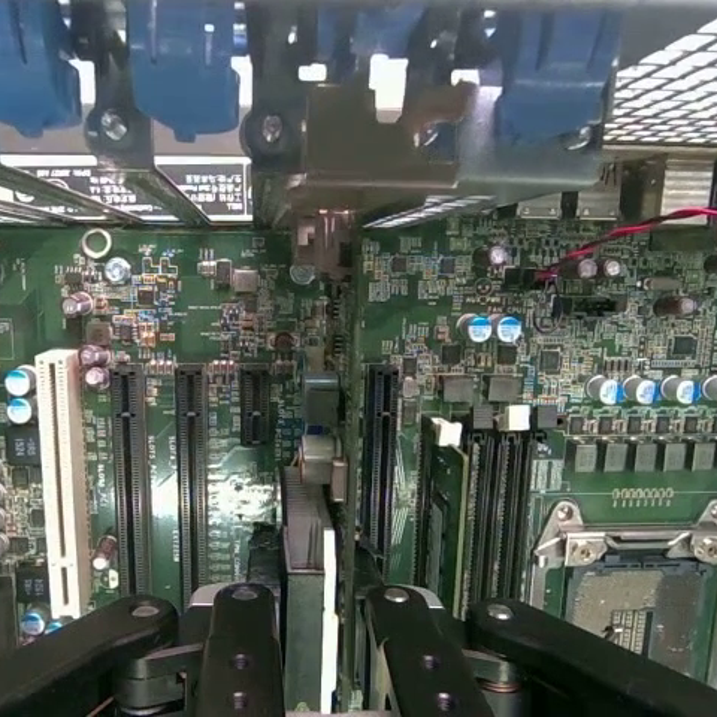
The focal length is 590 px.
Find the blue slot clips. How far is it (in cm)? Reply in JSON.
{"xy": [179, 61], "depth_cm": 6.4}
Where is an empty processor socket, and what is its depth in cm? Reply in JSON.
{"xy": [635, 577], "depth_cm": 20.8}
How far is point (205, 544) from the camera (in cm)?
20.2
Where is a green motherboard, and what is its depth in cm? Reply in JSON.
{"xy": [179, 299], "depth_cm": 18.9}
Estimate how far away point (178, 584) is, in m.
0.20
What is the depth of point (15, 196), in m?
0.12
